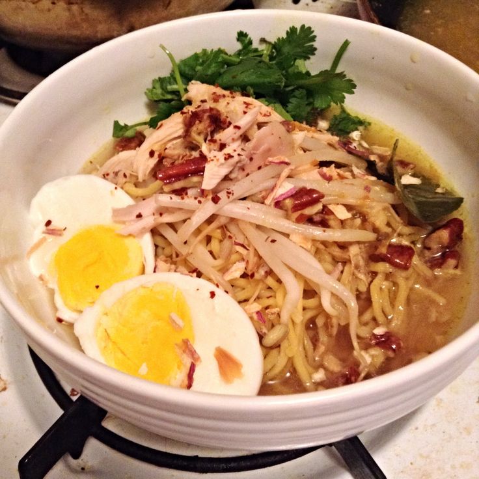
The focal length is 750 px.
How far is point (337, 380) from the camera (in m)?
0.234
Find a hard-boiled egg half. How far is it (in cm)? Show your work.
Pixel: (174, 334)
Opposite edges: (84, 310), (262, 357)
Span in the image = √((262 - 84)² + (357 - 310)²) = 184 px
True span ≈ 5.4 cm
Depth = focal length · true span / span in the image = 750 · 5.4 / 184 = 22.0 cm
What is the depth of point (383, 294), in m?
0.249
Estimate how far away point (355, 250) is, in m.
0.245
